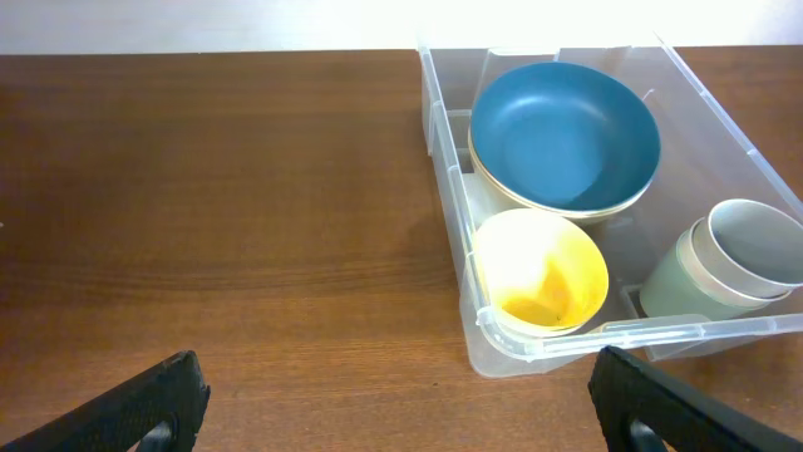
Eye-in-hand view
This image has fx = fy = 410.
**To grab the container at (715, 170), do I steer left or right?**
right

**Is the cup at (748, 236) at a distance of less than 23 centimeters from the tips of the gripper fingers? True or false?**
false

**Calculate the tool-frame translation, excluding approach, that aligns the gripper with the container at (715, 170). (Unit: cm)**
right 30.3 centimeters and down 5.0 centimeters

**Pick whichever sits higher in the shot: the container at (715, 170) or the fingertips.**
the container at (715, 170)

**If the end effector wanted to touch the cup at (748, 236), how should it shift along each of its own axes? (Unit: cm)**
right 28.5 centimeters, down 8.1 centimeters and forward 22.5 centimeters

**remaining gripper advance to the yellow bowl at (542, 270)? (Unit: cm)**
about 27.6 centimeters

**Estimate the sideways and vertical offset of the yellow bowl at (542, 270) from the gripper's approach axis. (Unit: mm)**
right 140 millimeters and down 146 millimeters

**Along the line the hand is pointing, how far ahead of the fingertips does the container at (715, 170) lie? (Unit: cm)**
about 30.5 centimeters

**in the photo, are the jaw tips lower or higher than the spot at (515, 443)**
higher

